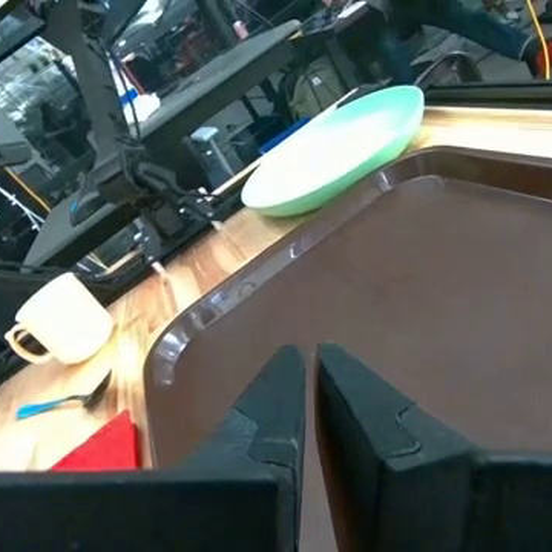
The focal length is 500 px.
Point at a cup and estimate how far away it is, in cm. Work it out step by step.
Position in the image: (62, 315)
Edges: (30, 297), (85, 358)
Size in pixels = sqrt((85 - 30)**2 + (358 - 297)**2) = 82 px
Actual size ~ 10.1 cm
Distance from the camera = focal length * actual size / size in pixels = 500 * 10.1 / 82 = 61.6 cm
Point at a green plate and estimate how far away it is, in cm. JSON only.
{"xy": [356, 138], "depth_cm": 66.0}
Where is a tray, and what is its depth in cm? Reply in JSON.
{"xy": [519, 278], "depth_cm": 31.9}
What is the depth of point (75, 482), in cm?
3.5
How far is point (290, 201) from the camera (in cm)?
55.0
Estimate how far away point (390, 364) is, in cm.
32.6
